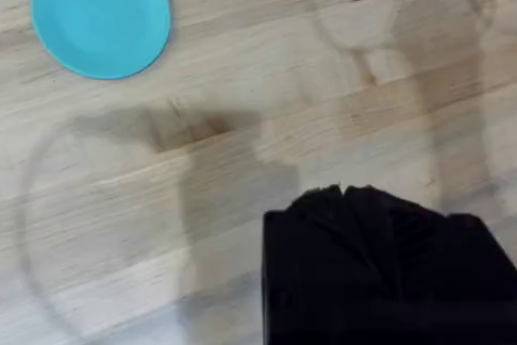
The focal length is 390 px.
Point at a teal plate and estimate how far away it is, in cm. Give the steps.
Position in the image: (100, 19)
Endpoints: (32, 25), (170, 25)
Apparent span = 170 - 32 = 138 px
Physical span ≈ 11.5 cm
Depth = focal length * physical span / apparent span = 390 * 11.5 / 138 = 32.5 cm
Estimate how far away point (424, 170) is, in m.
0.43
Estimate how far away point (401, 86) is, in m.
0.42
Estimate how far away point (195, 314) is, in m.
0.37
